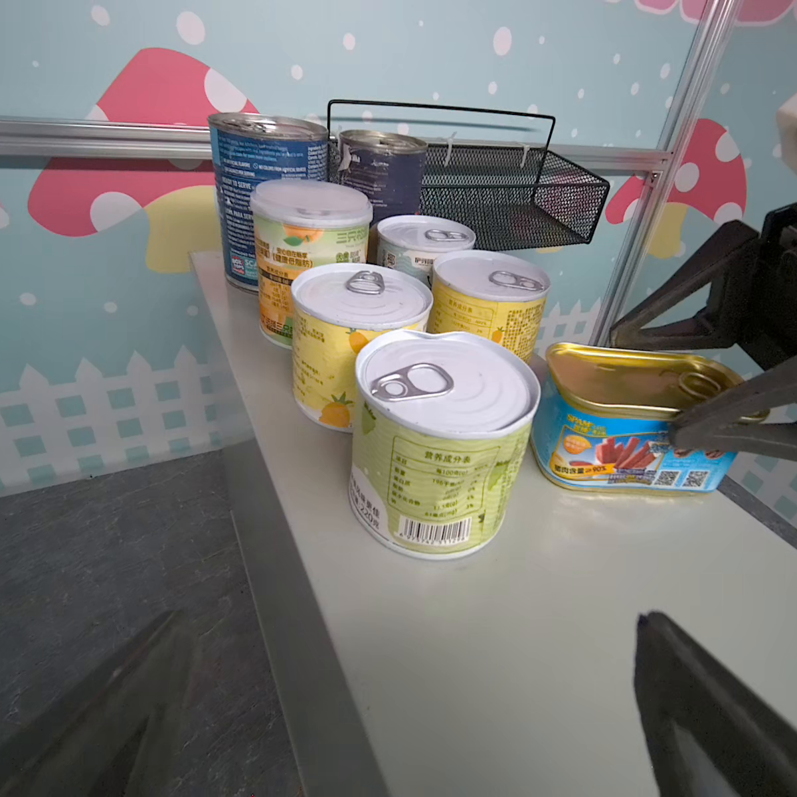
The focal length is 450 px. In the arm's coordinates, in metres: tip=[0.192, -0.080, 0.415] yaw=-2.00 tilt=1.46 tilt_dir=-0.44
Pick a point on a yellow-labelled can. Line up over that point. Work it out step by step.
Yellow-labelled can: pixel (489, 289)
Spot straight below the gripper: (388, 767)
Gap right in the image ≈ 0.050 m
Gap up in the image ≈ 0.199 m
Image right, in the arm's axes = (cos(yaw), sin(yaw)) = (cos(-2.00), sin(-2.00)) = (-0.416, -0.909)
Image up, in the arm's axes = (-sin(yaw), cos(yaw)) = (0.909, -0.416)
Move = gap right × image right + gap up × image up = 0.050 × (-0.416, -0.909) + 0.199 × (0.909, -0.416) = (0.160, -0.128) m
Goal = tip + move = (0.192, -0.080) + (0.160, -0.128) = (0.352, -0.208) m
Length of the move = √(0.160² + (-0.128)²) = 0.205 m
Lined up before the move (within 0.02 m)? 0.205 ≥ 0.02, so no
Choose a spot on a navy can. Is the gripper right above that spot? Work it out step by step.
Navy can: pixel (383, 159)
Spot straight below the gripper: (388, 767)
Gap right in the image ≈ -0.021 m
Gap up in the image ≈ 0.330 m
Image right, in the arm's axes = (cos(yaw), sin(yaw)) = (cos(-2.00), sin(-2.00)) = (-0.416, -0.909)
Image up, in the arm's axes = (-sin(yaw), cos(yaw)) = (0.909, -0.416)
Move = gap right × image right + gap up × image up = -0.021 × (-0.416, -0.909) + 0.330 × (0.909, -0.416) = (0.309, -0.118) m
Goal = tip + move = (0.192, -0.080) + (0.309, -0.118) = (0.501, -0.198) m
Length of the move = √(0.309² + (-0.118)²) = 0.331 m
Lined up (within 0.02 m)? 0.331 ≥ 0.02, so no
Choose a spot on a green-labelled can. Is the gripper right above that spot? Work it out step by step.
Green-labelled can: pixel (449, 394)
Spot straight below the gripper: (388, 767)
Gap right in the image ≈ 0.017 m
Gap up in the image ≈ 0.092 m
Image right, in the arm's axes = (cos(yaw), sin(yaw)) = (cos(-2.00), sin(-2.00)) = (-0.416, -0.909)
Image up, in the arm's axes = (-sin(yaw), cos(yaw)) = (0.909, -0.416)
Move = gap right × image right + gap up × image up = 0.017 × (-0.416, -0.909) + 0.092 × (0.909, -0.416) = (0.077, -0.054) m
Goal = tip + move = (0.192, -0.080) + (0.077, -0.054) = (0.269, -0.134) m
Length of the move = √(0.077² + (-0.054)²) = 0.094 m
Lined up (within 0.02 m)? 0.094 ≥ 0.02, so no
